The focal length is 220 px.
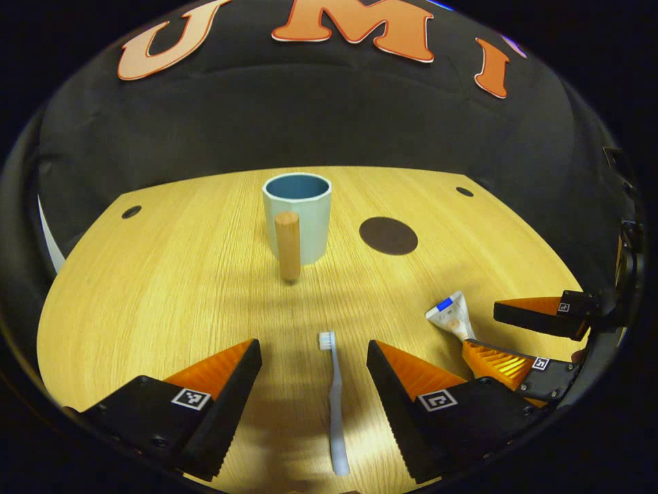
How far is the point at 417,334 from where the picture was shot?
19.3 centimetres

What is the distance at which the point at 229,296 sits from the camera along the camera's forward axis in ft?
0.689

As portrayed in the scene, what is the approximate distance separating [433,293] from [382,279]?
0.216 feet

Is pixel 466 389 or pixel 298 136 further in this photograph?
pixel 298 136

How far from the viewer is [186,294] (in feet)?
0.668

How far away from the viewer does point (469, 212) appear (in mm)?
392

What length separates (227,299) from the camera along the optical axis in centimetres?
20.7

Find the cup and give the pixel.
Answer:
(300, 214)

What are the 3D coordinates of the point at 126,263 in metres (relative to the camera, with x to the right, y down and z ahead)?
(-0.301, 0.025, 0.222)

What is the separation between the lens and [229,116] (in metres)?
0.340

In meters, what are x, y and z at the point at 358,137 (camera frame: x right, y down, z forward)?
(0.072, -0.284, 0.442)

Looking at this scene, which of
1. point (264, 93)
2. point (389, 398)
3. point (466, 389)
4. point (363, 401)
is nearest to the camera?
point (466, 389)

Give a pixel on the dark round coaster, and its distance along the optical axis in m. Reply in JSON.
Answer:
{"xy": [388, 235], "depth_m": 0.305}

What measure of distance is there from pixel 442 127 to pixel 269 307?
595mm

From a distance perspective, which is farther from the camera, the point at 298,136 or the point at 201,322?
the point at 298,136

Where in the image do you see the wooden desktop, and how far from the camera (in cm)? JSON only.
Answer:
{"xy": [164, 274], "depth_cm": 21.8}

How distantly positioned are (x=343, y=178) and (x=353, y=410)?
443mm

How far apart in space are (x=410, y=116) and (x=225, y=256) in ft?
1.683

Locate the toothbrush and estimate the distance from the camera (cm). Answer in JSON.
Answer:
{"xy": [334, 405], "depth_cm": 13.4}

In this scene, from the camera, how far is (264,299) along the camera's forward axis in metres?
0.213

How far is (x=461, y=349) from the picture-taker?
0.585 feet
